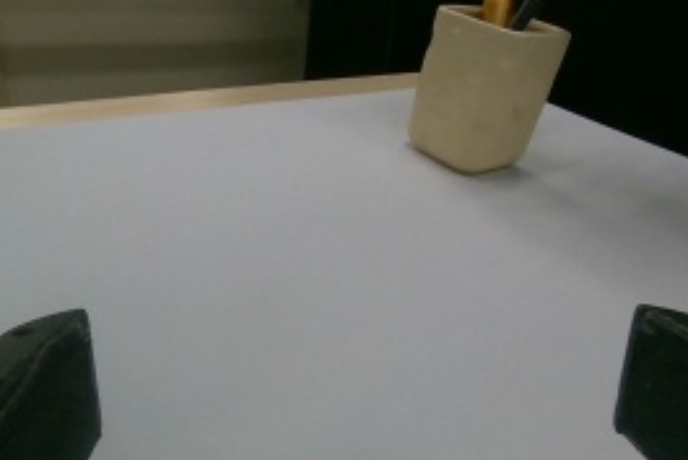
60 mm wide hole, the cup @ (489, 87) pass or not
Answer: no
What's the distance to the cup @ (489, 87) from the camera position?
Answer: I'd estimate 16 in.
